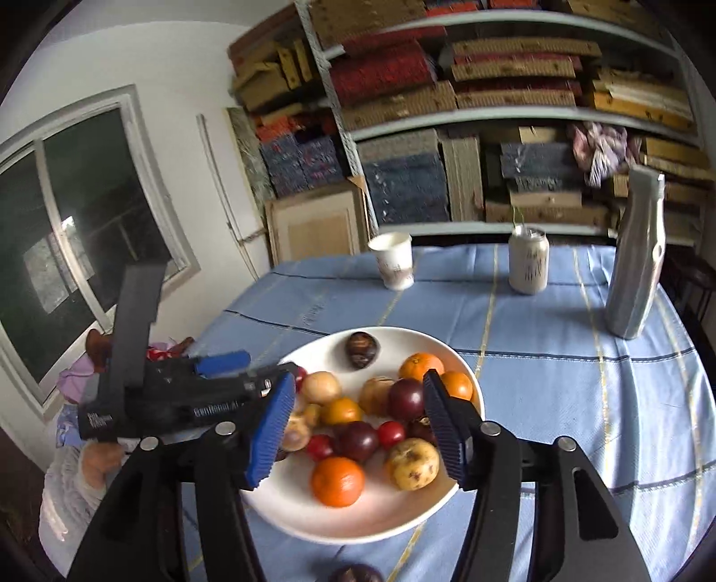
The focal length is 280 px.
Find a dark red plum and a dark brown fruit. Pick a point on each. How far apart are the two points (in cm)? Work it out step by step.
Dark red plum: pixel (406, 398), depth ≈ 22.2 cm
Dark brown fruit: pixel (362, 349), depth ≈ 32.5 cm
Gap across the image ≈ 4.5 cm
Depth gap = 32.5 - 22.2 = 10.3 cm
Straight-line distance = √(gap across the image² + depth gap²) = √(4.5² + 10.3²) = 11.2 cm
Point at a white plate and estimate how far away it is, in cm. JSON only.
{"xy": [394, 514], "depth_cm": 16.7}
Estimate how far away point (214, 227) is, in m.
1.306
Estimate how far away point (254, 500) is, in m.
0.183
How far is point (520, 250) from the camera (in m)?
0.339
